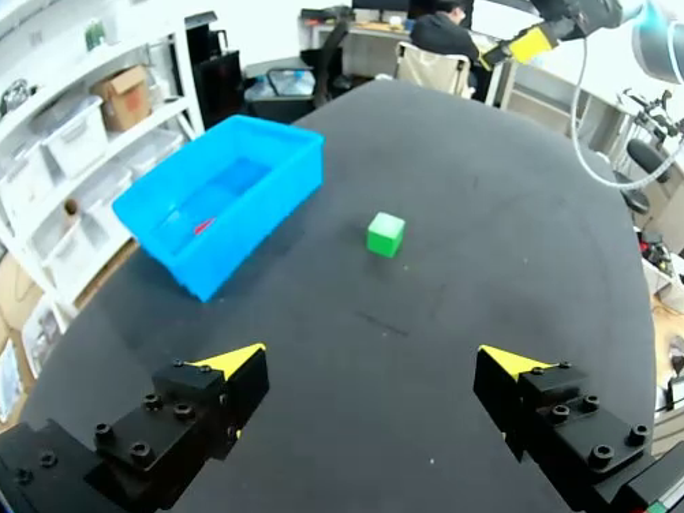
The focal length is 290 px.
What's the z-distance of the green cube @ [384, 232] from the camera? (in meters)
0.281 m
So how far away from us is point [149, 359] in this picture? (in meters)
0.221 m
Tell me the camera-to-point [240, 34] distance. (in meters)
1.587 m
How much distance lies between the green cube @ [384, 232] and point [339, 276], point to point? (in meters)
0.062 m
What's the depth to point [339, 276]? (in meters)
0.284 m
